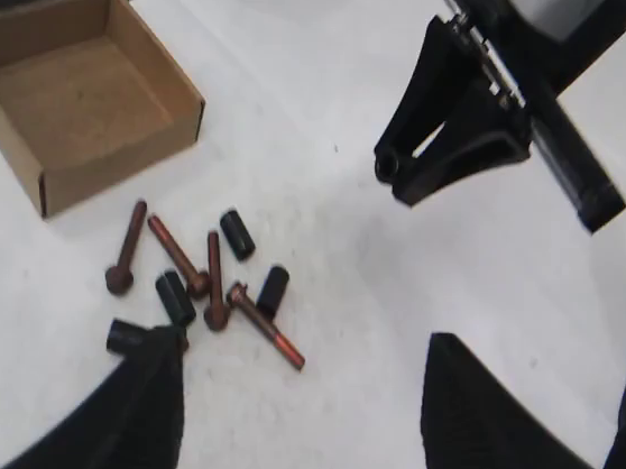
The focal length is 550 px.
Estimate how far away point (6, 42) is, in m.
0.424
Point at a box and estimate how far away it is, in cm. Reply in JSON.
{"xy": [83, 101], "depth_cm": 43.9}
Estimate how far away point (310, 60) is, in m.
0.572
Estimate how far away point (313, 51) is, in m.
0.582
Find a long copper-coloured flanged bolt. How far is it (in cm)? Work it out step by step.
Location: (238, 297)
Edge pixels: (232, 288), (298, 371)
Apparent size = √((298 − 232)² + (371 − 288)²) = 106 px
Physical size ≈ 6.8 cm
Depth = focal length × physical size / apparent size = 550 × 6.8 / 106 = 35.3 cm
